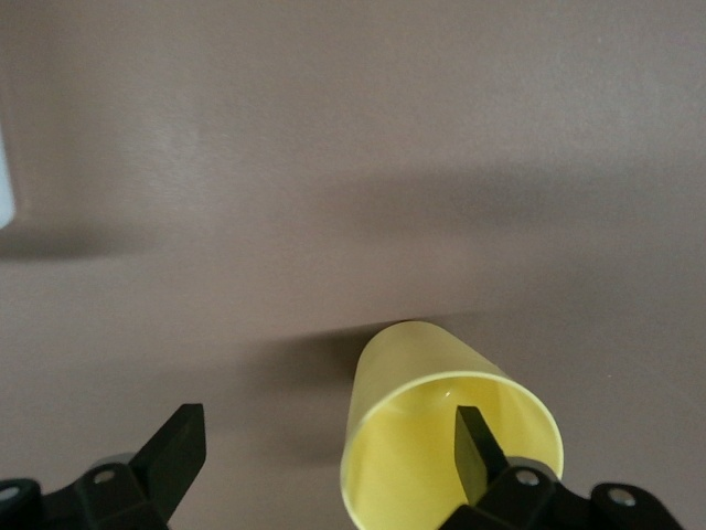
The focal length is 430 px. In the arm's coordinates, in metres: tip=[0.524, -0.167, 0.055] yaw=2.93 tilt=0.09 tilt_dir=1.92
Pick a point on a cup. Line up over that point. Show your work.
Cup: pixel (417, 372)
Going straight down, the gripper lands at: (330, 369)
Error right in the image: about 0.032 m
Error up in the image: about 0.028 m
Image right, in the arm's axes = (cos(yaw), sin(yaw)) = (cos(2.93), sin(2.93)) = (-0.978, 0.210)
Image up, in the arm's axes = (-sin(yaw), cos(yaw)) = (-0.210, -0.978)
Move = error right * image right + error up * image up = 0.032 * (-0.978, 0.210) + 0.028 * (-0.210, -0.978) = (-0.037, -0.021) m
Goal = tip + move = (0.524, -0.167) + (-0.037, -0.021) = (0.487, -0.188) m
Distance to move = sqrt((-0.037)^2 + (-0.021)^2) = 0.043 m
Lined up already (within 0.02 m)? 0.043 >= 0.02, so no
